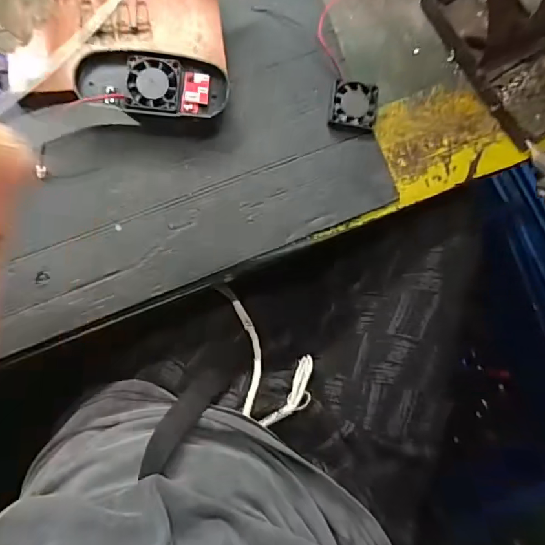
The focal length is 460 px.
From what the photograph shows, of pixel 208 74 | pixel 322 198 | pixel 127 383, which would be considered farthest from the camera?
pixel 127 383

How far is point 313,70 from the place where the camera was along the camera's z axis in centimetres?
38.6

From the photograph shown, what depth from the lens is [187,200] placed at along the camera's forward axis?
0.368m

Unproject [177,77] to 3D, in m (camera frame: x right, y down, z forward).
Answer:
(-0.073, -0.150, 0.336)

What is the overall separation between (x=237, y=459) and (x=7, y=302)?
22.8cm

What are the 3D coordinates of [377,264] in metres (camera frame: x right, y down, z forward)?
(0.103, -0.009, 0.469)

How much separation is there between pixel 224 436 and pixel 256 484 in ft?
0.152

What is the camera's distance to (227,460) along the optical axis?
390 millimetres

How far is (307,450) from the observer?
452 mm

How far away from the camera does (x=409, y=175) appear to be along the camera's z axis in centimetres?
40.5

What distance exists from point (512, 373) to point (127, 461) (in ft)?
3.327

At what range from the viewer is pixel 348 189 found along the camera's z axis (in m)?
0.387

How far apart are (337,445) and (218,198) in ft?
0.813

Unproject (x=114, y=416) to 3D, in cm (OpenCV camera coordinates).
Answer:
(-14.2, 12.8, 40.8)

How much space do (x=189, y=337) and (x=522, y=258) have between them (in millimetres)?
767

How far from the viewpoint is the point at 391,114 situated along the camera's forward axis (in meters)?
0.407

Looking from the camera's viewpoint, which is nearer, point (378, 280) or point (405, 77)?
point (405, 77)

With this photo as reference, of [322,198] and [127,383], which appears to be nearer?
[322,198]

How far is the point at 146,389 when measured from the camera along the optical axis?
418 mm

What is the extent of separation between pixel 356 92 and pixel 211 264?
0.629 ft

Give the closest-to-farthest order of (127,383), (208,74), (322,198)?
(208,74), (322,198), (127,383)

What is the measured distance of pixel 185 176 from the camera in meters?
0.368

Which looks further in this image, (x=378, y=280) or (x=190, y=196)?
(x=378, y=280)
